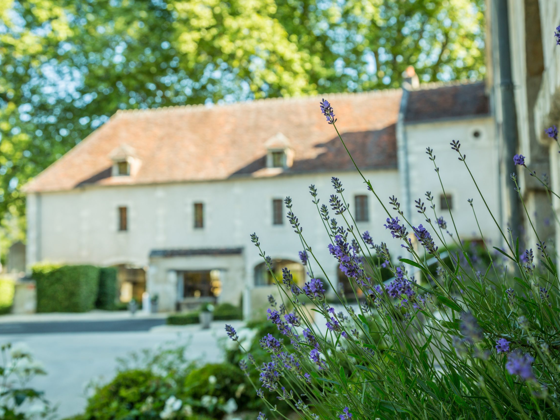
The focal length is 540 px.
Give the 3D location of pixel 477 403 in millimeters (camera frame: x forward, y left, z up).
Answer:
(1072, -393, -383)

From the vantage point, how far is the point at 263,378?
1.34 m

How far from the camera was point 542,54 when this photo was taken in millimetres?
3917

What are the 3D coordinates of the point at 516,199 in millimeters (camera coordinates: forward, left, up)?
(5187, -2270, 99)

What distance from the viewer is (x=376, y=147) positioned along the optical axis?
19897 mm

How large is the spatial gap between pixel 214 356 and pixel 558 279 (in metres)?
7.72

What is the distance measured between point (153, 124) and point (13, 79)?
6724 mm

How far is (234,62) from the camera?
2294 centimetres

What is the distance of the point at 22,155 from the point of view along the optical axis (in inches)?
904

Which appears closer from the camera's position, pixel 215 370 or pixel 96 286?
pixel 215 370

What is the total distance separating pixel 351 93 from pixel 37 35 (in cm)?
1383

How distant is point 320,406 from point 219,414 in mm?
3077

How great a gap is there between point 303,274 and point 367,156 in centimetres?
497

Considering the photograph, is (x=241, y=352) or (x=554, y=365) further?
(x=241, y=352)

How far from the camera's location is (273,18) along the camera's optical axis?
24170 millimetres

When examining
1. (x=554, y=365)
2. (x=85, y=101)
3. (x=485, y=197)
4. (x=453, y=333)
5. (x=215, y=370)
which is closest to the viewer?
(x=554, y=365)

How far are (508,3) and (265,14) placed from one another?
728 inches

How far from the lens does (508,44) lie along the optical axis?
5.62 metres

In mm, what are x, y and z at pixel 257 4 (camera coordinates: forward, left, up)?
(22674, 933, 8698)

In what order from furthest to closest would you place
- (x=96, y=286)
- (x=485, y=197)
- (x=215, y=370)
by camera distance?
(x=96, y=286)
(x=485, y=197)
(x=215, y=370)

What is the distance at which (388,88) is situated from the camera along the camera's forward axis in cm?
2466

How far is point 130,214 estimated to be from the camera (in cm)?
2155

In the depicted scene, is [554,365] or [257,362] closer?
[554,365]
